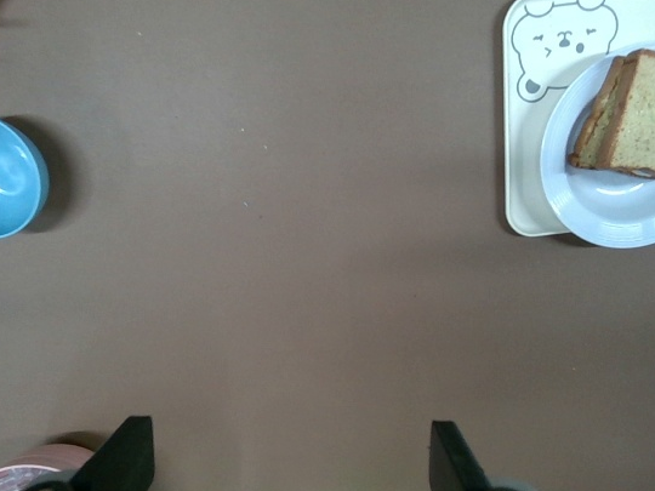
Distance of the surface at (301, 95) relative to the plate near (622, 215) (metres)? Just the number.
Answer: 0.403
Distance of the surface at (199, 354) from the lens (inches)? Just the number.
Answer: 23.9
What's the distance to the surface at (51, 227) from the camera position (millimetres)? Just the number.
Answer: 569
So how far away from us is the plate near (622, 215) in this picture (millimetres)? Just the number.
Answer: 558
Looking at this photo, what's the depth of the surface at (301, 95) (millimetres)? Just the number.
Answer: 540
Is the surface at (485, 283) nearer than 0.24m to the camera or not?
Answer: no
